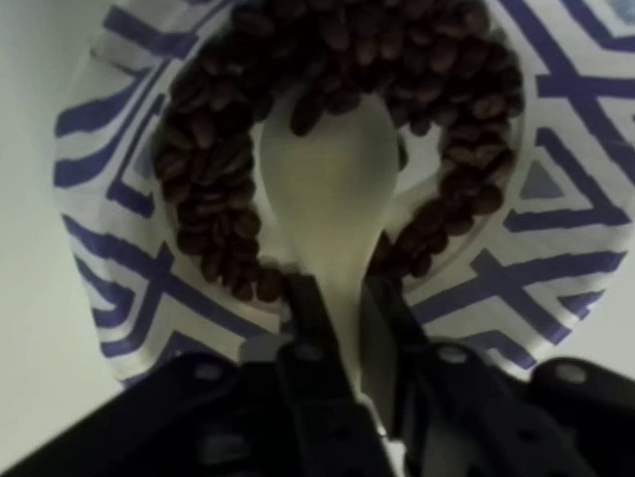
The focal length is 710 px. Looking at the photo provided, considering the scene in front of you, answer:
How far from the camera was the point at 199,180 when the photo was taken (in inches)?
6.50

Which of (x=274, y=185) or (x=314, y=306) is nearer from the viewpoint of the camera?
(x=314, y=306)

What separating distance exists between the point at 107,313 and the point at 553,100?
11.6cm

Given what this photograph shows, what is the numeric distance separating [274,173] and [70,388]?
95 mm

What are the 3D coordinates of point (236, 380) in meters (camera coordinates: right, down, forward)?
(-0.014, 0.024, 0.118)

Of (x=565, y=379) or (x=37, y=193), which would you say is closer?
(x=565, y=379)

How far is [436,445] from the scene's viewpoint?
0.389 ft

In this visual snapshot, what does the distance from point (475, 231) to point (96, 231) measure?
0.10m

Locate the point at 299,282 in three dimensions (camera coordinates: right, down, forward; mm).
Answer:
(-5, 10, 163)

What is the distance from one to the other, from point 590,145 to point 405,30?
0.05 meters

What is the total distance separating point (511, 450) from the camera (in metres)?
0.10

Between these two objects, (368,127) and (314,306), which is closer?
(314,306)

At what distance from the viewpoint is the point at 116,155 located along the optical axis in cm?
14.2

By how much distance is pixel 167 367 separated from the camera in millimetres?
118

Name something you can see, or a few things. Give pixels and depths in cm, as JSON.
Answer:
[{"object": "pale cream spoon", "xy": [329, 172], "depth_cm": 17.8}, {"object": "striped bowl", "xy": [597, 87], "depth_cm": 17.4}]

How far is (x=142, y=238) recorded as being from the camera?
162mm

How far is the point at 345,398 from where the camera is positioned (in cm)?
10.9

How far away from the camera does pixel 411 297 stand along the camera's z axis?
19.8 centimetres
